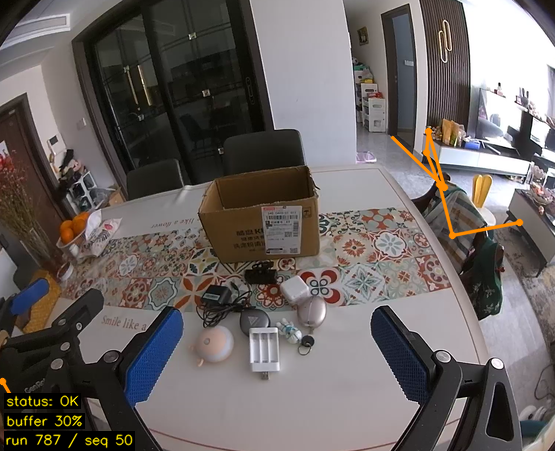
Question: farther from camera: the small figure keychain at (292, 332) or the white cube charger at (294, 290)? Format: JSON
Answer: {"answer": "white cube charger"}

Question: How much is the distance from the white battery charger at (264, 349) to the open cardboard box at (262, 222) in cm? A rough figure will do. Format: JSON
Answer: {"answer_cm": 23}

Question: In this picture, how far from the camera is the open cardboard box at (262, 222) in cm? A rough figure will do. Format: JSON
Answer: {"answer_cm": 44}

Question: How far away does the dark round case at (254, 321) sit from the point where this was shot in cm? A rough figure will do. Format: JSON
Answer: {"answer_cm": 37}

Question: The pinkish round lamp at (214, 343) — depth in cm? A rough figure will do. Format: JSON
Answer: {"answer_cm": 34}

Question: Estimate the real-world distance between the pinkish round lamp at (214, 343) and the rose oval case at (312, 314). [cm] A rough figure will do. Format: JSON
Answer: {"answer_cm": 17}

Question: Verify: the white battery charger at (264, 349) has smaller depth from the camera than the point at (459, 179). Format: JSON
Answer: {"answer": true}

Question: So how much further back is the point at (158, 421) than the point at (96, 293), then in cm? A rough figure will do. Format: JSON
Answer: {"answer_cm": 12}

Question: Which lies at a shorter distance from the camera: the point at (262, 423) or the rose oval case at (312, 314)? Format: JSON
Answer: {"answer": "point at (262, 423)"}

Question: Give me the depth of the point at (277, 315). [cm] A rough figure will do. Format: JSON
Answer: {"answer_cm": 40}

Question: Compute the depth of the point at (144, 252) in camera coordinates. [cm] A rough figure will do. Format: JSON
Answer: {"answer_cm": 61}

